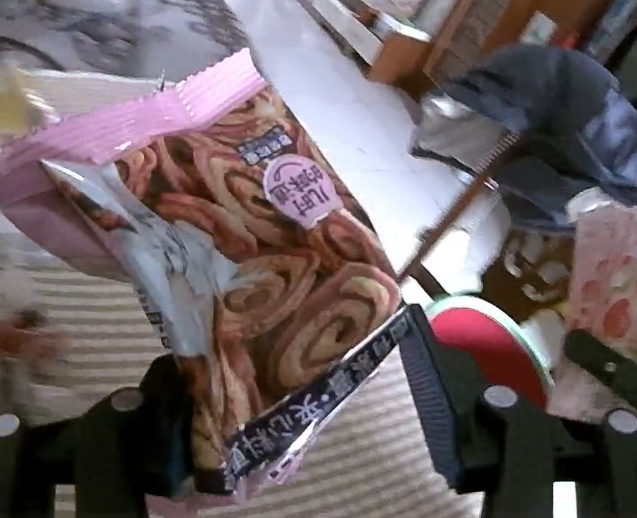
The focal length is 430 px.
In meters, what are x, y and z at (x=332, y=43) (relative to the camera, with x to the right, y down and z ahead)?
(0.099, -1.496, 2.766)

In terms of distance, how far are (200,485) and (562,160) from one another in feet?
2.151

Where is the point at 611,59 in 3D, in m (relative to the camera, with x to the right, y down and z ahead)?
(1.824, -1.161, 2.006)

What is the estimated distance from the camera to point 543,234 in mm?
632

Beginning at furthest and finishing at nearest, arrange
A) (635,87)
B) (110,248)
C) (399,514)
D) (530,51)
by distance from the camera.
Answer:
(635,87)
(530,51)
(399,514)
(110,248)

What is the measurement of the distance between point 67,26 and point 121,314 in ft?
1.398

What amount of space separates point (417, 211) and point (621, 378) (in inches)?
67.48

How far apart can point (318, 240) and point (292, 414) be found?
0.043 m

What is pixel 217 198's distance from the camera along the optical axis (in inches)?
3.96

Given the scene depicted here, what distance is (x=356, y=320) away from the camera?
10.3cm

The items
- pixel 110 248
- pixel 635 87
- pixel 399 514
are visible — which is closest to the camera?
pixel 110 248

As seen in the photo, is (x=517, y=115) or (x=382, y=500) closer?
(x=382, y=500)

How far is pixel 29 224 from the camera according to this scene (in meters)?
0.081

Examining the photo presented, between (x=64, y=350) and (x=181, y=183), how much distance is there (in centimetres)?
19.5

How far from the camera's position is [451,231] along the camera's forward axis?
770 millimetres

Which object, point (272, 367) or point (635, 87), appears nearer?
point (272, 367)

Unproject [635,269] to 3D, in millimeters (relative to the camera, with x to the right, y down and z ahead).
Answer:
(181, 12, 200)

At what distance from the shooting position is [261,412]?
88 millimetres

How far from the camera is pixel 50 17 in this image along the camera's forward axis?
1.424 ft

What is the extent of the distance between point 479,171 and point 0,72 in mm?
712

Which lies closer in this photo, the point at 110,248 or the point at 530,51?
the point at 110,248

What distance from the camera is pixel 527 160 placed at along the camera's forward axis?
0.620m

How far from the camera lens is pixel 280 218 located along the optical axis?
0.348 feet
